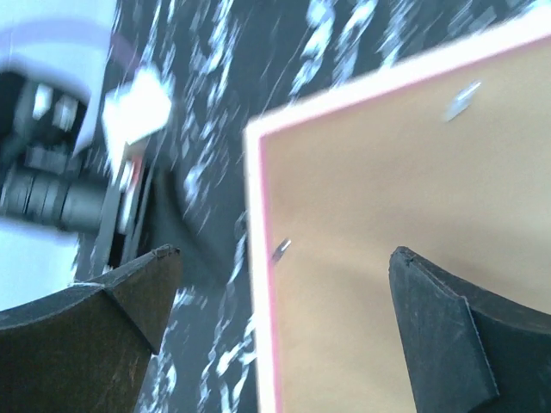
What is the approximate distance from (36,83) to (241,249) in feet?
0.704

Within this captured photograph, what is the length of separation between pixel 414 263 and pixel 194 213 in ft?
1.081

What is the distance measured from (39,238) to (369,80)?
1.728 feet

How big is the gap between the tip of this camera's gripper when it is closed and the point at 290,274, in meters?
0.170

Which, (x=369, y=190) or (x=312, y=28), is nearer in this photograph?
(x=369, y=190)

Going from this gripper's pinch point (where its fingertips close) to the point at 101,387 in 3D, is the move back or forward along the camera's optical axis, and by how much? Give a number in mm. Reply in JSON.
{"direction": "back", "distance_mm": 57}

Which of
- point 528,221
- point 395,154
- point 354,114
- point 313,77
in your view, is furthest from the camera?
point 313,77

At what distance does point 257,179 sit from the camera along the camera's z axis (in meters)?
0.338

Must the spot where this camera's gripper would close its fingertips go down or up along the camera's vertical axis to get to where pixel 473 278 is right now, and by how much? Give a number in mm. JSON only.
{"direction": "down", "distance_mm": 26}

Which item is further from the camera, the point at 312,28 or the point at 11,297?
the point at 11,297

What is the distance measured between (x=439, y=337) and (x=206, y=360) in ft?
1.102

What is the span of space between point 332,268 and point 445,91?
15.2 cm

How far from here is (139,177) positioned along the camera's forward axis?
11.19 inches

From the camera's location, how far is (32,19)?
1.706ft

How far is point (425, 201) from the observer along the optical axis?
24.9 centimetres

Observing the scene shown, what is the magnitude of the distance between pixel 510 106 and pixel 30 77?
34.3 cm

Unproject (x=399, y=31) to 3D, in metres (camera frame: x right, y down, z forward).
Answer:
(0.096, -0.135, 0.282)

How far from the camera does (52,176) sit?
290 mm

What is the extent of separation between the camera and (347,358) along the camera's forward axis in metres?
0.274

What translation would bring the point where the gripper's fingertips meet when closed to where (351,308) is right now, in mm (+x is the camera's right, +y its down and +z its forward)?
(55, 57, 127)

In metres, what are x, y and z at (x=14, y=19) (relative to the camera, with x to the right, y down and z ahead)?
(-0.338, -0.242, 0.506)

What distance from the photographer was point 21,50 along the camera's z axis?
51.7cm

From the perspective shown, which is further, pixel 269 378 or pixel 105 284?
pixel 269 378

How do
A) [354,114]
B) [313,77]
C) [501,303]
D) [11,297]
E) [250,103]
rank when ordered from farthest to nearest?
[11,297] → [250,103] → [313,77] → [354,114] → [501,303]

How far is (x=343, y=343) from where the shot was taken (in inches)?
10.92

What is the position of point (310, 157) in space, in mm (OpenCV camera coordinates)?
(30, -41, 314)

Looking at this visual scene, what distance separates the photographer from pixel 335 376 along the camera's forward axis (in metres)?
0.280
